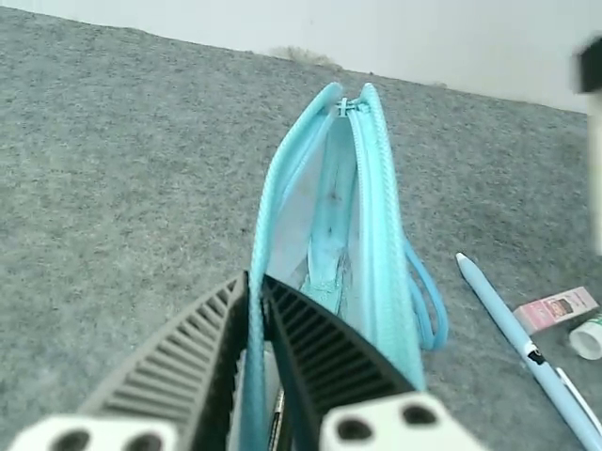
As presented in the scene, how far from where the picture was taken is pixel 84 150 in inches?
16.23

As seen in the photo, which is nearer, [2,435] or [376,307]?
[376,307]

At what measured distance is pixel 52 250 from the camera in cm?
33.8

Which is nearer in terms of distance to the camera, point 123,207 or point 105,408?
point 105,408

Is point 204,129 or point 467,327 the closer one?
point 467,327

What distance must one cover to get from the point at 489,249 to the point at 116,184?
358 mm

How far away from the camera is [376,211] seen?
14.0 centimetres

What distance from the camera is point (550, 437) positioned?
0.30m

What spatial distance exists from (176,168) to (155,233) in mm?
81

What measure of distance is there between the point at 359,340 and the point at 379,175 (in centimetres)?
6.9

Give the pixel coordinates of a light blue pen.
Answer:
(522, 343)

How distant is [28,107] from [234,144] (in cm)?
20.9

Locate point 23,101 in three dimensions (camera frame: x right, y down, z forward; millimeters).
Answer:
(-279, -134, 432)

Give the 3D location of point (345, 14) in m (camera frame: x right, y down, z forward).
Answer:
(0.060, -0.278, 0.541)

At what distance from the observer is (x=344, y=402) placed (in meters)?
0.08

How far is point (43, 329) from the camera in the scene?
299 millimetres

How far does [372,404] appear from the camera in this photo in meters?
0.08

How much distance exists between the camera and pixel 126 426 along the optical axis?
0.230 feet

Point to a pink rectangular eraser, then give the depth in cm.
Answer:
[555,308], 35.5 cm

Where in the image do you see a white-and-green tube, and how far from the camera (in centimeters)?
[588, 336], 32.9 centimeters
